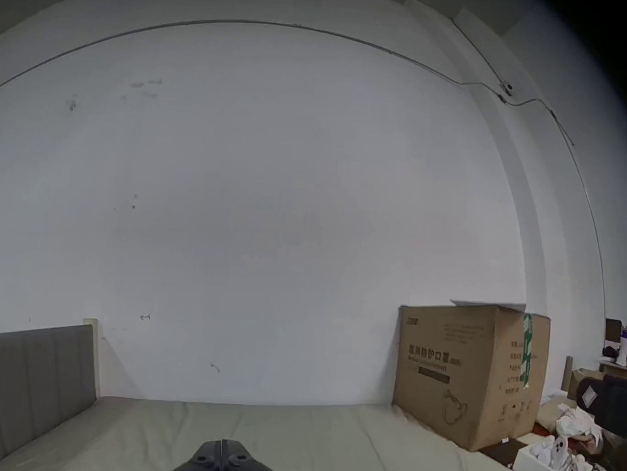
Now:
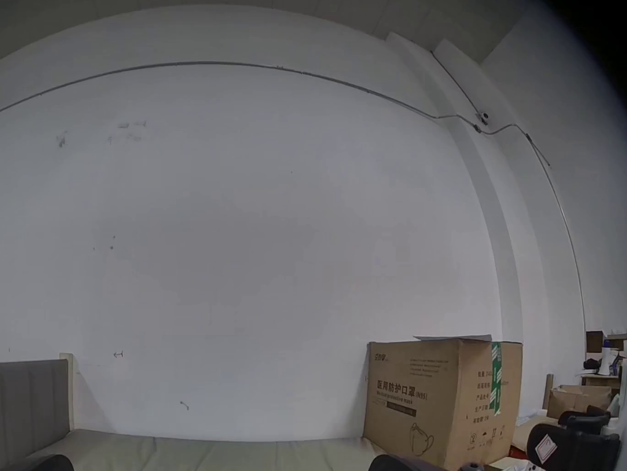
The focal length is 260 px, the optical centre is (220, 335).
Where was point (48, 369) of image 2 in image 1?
[72, 335]
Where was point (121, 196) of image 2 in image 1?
[141, 155]
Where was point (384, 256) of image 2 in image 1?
[416, 218]
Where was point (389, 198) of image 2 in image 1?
[418, 161]
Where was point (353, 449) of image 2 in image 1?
[385, 415]
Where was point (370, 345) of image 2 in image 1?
[401, 308]
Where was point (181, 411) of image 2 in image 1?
[211, 374]
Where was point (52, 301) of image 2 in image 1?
[73, 266]
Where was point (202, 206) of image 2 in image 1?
[228, 163]
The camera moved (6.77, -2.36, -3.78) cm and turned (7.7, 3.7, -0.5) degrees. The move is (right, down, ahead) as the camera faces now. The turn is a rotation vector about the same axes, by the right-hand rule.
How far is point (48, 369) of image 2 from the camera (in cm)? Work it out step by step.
Same point in image 1: (72, 335)
Lens distortion: too large to triangulate
Estimated depth ≈ 96.2 cm
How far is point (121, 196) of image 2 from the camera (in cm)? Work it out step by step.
Same point in image 1: (141, 155)
Lens distortion: too large to triangulate
Estimated depth ≈ 123.9 cm
